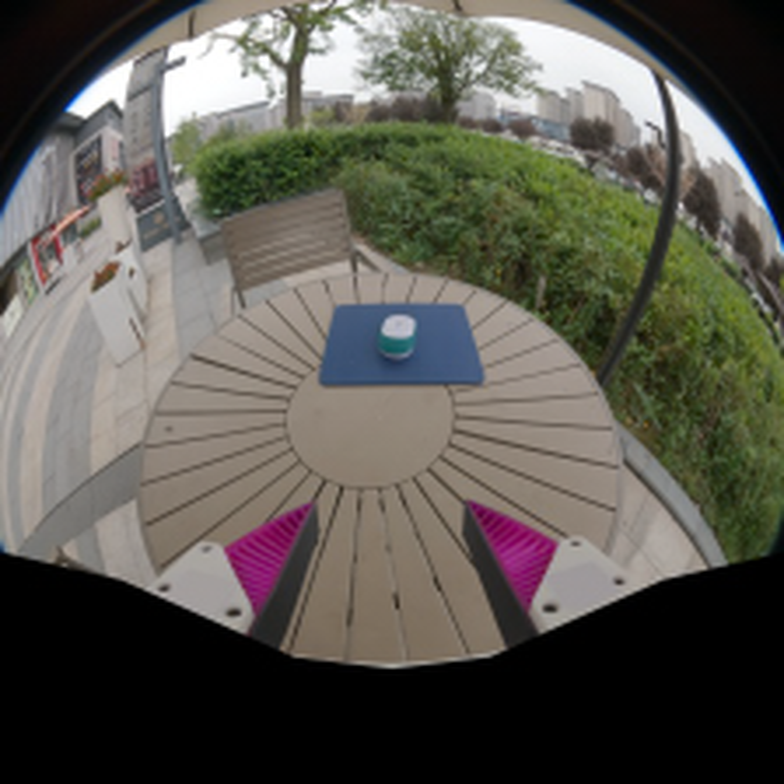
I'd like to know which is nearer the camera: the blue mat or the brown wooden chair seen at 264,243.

blue mat

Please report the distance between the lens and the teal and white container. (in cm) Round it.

47

